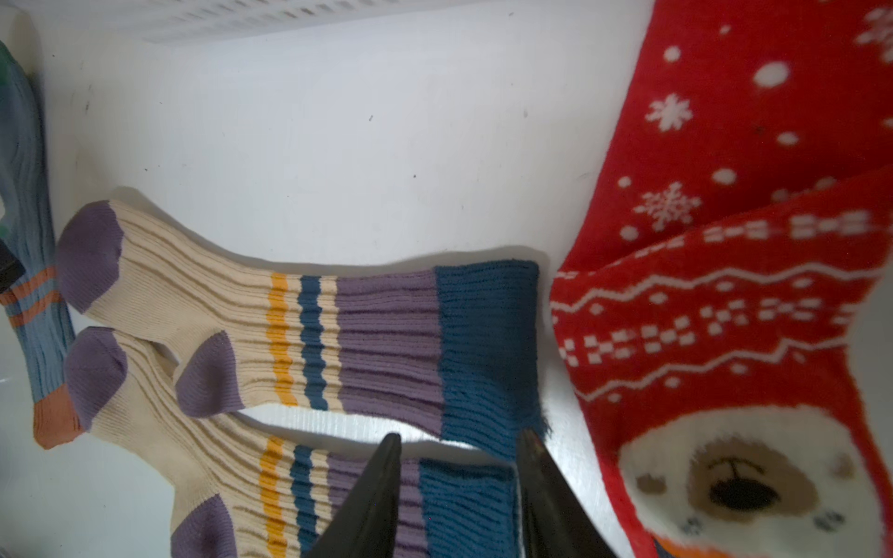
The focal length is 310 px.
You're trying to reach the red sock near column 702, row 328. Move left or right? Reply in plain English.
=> right
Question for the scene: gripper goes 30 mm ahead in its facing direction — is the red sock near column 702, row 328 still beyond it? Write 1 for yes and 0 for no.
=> 0
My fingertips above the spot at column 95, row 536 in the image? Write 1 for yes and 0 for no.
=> 1.
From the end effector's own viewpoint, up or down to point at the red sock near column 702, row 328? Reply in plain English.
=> Up, in its own frame.
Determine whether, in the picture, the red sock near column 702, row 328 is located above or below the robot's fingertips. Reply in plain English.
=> The red sock near column 702, row 328 appears above the robot's fingertips in the picture.
